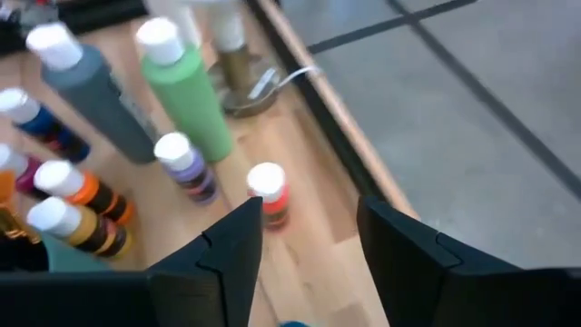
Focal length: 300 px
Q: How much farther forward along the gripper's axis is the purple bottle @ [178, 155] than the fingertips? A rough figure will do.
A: 0.13 m
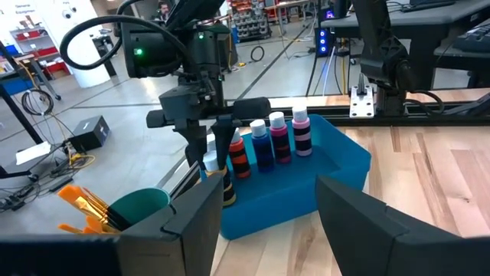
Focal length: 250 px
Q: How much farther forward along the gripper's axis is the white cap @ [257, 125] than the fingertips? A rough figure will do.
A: 0.33 m
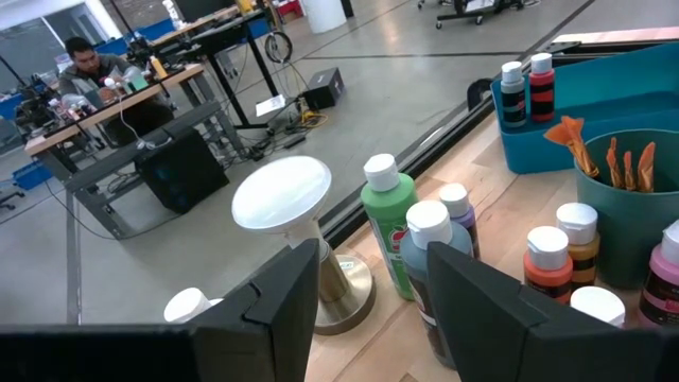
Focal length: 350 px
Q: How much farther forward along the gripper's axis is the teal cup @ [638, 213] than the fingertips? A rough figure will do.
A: 0.13 m
